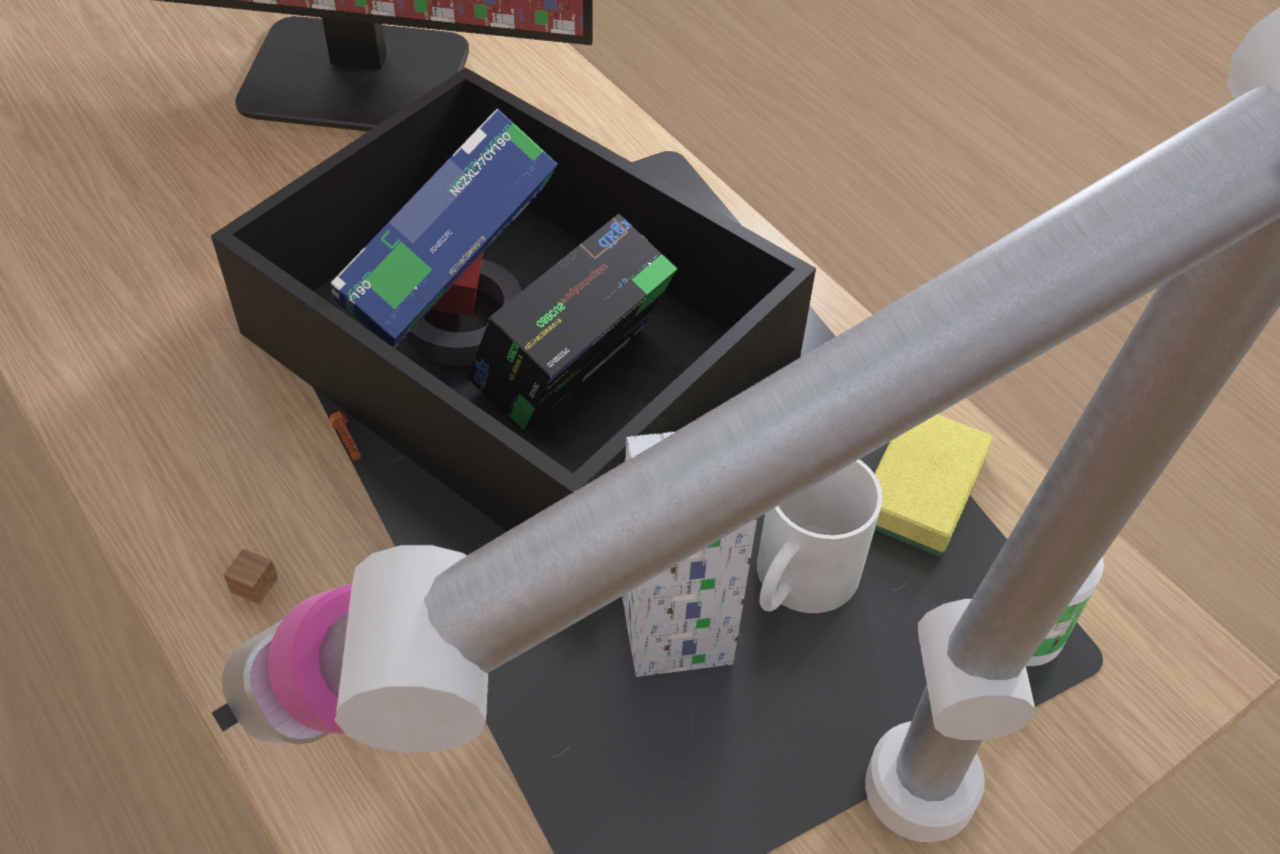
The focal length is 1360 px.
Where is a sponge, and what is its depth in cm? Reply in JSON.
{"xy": [929, 481], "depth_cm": 109.6}
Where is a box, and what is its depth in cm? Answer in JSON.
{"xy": [569, 322], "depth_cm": 108.4}
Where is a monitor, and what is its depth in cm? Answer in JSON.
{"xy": [377, 57], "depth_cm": 143.0}
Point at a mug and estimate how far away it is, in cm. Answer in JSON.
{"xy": [814, 557], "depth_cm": 99.3}
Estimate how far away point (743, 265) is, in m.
1.158
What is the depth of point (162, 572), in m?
1.063
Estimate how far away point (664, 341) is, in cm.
122.0
